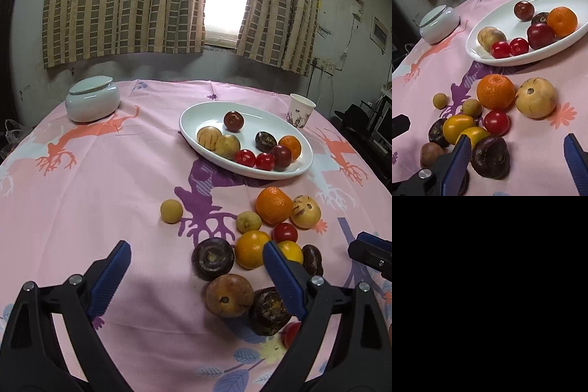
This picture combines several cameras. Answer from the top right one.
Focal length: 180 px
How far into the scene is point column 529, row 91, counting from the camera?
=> around 19.0cm
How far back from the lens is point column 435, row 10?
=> around 51.7cm
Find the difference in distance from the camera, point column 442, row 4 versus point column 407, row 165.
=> around 96.3cm
